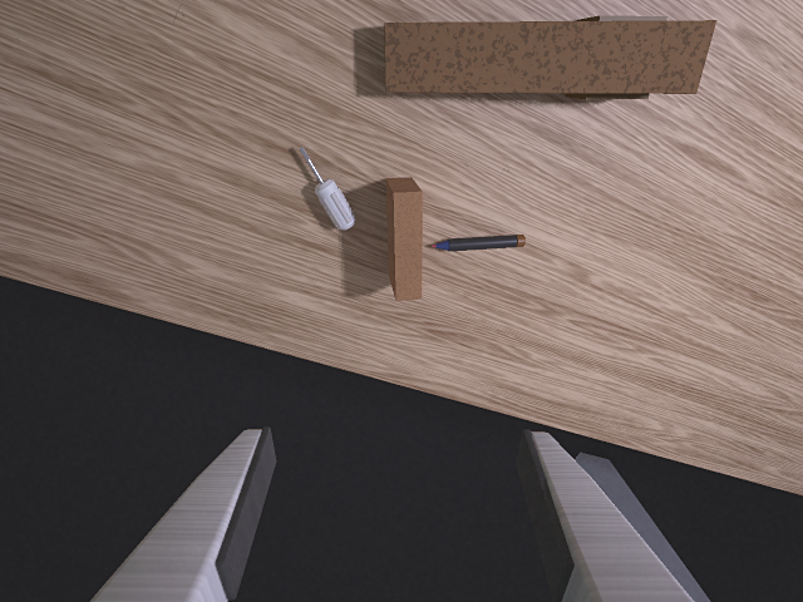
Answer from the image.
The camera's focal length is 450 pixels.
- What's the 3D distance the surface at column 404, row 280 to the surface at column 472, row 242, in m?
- 0.080 m.
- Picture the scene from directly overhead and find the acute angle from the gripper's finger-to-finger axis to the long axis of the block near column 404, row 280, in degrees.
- 88°.
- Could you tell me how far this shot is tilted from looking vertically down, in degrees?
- 29°.
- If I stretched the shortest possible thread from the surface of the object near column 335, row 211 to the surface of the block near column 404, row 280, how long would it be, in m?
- 0.028 m.
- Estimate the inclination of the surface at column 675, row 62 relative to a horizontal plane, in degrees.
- 13°.
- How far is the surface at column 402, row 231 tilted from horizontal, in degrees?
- 0°.
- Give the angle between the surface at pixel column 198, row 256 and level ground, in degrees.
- 0°.
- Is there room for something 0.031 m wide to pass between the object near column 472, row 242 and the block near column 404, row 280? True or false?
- False.
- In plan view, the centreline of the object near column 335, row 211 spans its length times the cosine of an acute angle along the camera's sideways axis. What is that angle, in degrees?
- 63°.
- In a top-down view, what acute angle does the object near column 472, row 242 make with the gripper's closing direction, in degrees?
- 1°.
